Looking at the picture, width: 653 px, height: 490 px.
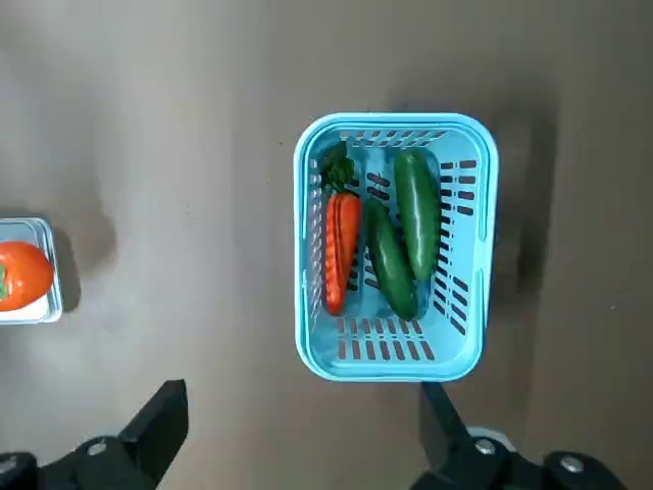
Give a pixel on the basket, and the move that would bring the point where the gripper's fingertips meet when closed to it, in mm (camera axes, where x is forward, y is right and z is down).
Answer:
[388, 357], offset (294, 77, 72)

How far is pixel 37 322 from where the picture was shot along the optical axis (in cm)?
56.2

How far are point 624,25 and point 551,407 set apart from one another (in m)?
0.530

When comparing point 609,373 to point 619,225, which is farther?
point 609,373

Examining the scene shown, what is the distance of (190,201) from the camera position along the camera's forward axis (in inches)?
21.22

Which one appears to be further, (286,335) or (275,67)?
(286,335)

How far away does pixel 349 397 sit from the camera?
1.940ft

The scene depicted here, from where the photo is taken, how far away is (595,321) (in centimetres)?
56.5

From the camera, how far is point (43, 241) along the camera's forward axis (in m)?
0.526

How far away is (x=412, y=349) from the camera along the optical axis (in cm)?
46.7

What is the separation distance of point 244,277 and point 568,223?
1.494 feet

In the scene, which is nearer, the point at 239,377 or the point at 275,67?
the point at 275,67

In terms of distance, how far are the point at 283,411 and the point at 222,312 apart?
178mm

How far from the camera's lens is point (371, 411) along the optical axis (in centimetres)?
59.5

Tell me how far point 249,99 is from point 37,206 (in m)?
0.331

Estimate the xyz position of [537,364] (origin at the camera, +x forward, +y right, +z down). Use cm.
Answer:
(57.8, 30.9, 17.4)

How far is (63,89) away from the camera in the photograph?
0.513 m

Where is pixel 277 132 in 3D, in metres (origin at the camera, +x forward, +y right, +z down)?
(0.520, -0.067, -0.151)
